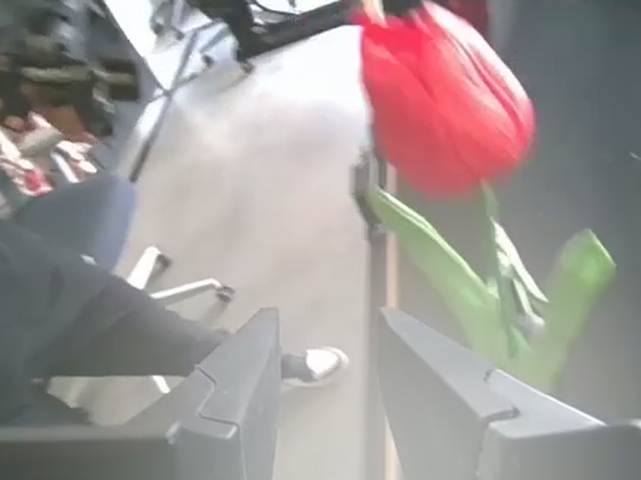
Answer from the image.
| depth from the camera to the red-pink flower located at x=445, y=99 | 98 millimetres |
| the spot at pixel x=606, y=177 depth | 464 millimetres |
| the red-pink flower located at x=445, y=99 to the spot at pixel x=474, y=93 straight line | 7 millimetres |
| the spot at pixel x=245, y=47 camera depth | 887 millimetres |
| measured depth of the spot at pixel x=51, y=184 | 1587 millimetres |
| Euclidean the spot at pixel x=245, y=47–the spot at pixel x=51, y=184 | 1066 millimetres |
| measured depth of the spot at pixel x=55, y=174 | 1524 millimetres |
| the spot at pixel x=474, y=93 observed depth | 100 millimetres |
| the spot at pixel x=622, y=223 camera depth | 430 millimetres |
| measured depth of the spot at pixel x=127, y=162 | 2579 millimetres |
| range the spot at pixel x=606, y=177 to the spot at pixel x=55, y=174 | 1567 millimetres |
